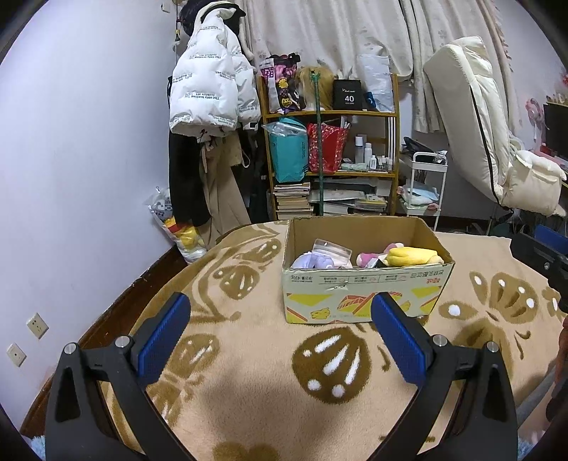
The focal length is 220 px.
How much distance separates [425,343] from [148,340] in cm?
10.4

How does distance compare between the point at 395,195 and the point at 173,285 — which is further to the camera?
the point at 395,195

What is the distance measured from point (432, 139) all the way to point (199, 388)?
1558 millimetres

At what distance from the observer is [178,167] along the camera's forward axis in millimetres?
928

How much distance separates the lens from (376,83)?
32.50 inches

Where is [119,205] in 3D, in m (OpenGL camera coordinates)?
(-0.784, 0.127, -0.846)

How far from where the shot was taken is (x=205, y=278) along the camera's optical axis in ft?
1.485

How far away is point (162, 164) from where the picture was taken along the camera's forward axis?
106.7 centimetres

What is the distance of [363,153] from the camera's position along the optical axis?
108.8 centimetres

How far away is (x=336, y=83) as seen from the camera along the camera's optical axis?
0.881m

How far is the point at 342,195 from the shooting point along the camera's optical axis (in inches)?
45.39

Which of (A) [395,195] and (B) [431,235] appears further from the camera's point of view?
(A) [395,195]

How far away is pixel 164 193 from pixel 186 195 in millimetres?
183

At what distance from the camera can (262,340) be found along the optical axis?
0.293 meters

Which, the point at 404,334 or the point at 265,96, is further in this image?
the point at 265,96

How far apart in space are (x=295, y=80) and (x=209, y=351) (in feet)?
3.860

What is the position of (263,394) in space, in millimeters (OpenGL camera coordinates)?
(-22, -203, -217)
